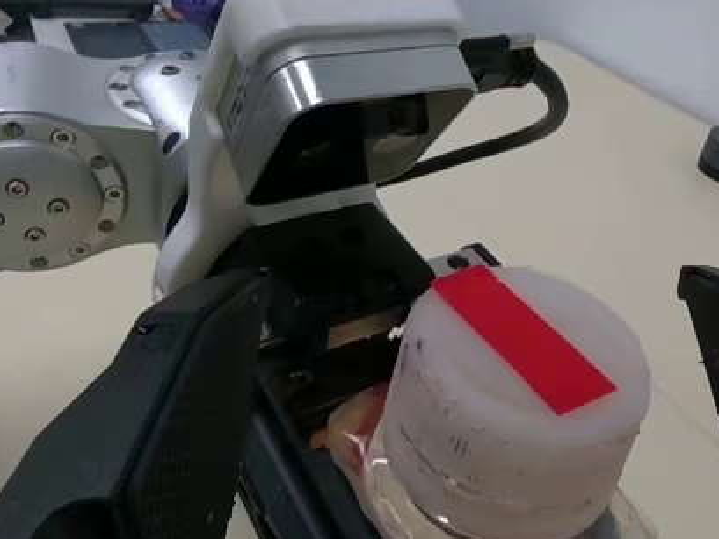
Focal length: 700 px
The camera sees the spot at pixel column 456, row 402 at a depth of 4 inches.
Looking through the camera, the spot at pixel column 116, row 186 is about 8 inches away.
The depth at the spot at pixel column 361, row 341 is 6 inches.
A straight line from the spot at pixel column 334, row 69 to the spot at pixel column 361, row 341 would be 3 inches long.
In camera coordinates, the spot at pixel column 248, row 116 has a depth of 5 inches.
The distance between the camera and the spot at pixel column 334, row 69 comes out to 5 inches.
The distance between the camera and the spot at pixel column 69, row 58 comes out to 8 inches.
